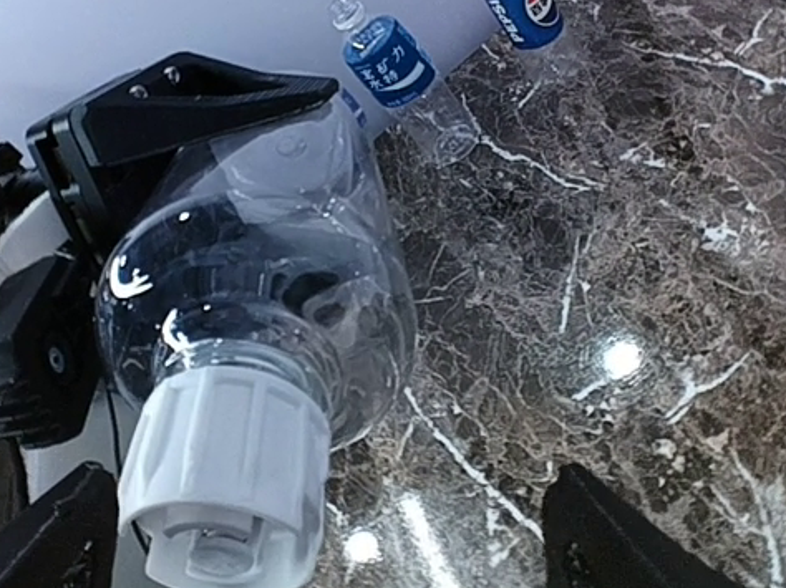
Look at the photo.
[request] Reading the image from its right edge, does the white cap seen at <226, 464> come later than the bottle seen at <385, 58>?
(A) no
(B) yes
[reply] (B)
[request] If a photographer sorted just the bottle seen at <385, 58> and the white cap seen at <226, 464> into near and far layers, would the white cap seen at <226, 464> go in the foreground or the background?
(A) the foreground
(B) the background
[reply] (A)
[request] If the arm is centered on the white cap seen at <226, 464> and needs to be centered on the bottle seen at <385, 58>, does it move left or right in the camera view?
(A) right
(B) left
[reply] (A)
